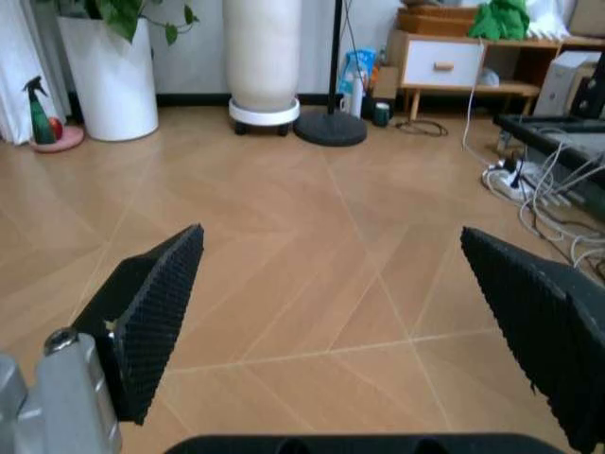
### Let me know the depth of pixel (175, 185). Tell me briefly.
Maybe 48.1 inches.

### Camera distance of pixel (17, 190)? Tell me briefly.
Approximately 44.9 inches.

### How far does pixel (138, 134) lie from the point of view of this shot? Answer in a sentence.
Pixel (138, 134) sits about 60.9 inches away.

### Check the photo: how much farther is pixel (133, 103) than pixel (434, 215)? Tell me briefly.
About 13.6 inches.

### What distance is pixel (278, 221) from the camera at? Answer in a sentence.
I'd estimate 42.1 inches.

### How far is pixel (278, 221) located from pixel (412, 283)? Tell me briefly.
Around 18.2 inches.

### Pixel (175, 185) to pixel (133, 103), how far? Tell me briefly.
Around 21.0 inches, point to point.

